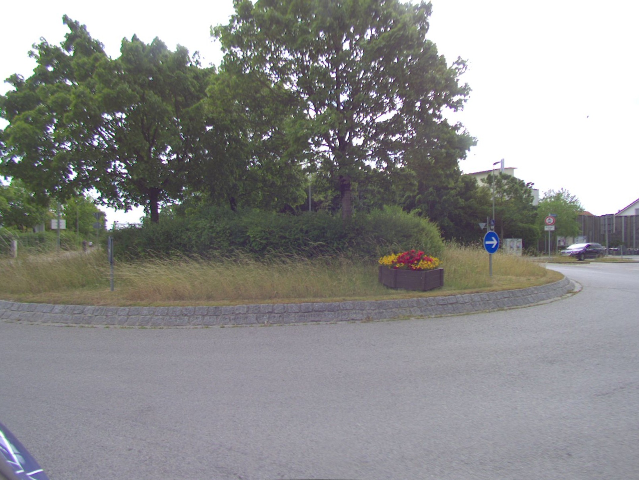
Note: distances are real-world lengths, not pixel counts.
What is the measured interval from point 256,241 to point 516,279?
654cm

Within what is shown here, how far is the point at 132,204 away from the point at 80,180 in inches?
182

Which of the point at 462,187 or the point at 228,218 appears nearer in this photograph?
the point at 228,218

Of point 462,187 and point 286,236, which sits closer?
point 286,236

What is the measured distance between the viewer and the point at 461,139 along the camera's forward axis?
10497mm

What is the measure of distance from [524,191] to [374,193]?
2826cm

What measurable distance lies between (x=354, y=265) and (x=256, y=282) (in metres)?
3.19

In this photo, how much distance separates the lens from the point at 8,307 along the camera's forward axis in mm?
7049

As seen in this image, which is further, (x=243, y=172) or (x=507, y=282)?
(x=243, y=172)

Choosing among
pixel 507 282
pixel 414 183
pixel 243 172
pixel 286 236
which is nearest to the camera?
pixel 507 282

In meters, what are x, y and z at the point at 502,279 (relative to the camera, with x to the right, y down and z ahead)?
(4.07, 0.84, 8.89)

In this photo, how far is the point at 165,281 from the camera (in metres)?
7.47

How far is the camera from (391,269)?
27.3 feet

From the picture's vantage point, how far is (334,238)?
1067 cm

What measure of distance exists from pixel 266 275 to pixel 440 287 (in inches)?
127

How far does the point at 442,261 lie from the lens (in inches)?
328

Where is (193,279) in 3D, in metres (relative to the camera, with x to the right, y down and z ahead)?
(-2.34, 0.71, 7.41)

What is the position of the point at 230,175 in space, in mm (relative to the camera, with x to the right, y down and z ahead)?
(-3540, -2492, 15766)

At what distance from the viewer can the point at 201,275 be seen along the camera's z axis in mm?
7527

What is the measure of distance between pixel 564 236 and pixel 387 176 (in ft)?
119

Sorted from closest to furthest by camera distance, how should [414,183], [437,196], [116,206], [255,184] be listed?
[414,183], [116,206], [255,184], [437,196]

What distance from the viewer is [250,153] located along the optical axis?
15.4 metres

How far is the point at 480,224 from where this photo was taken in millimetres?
38617
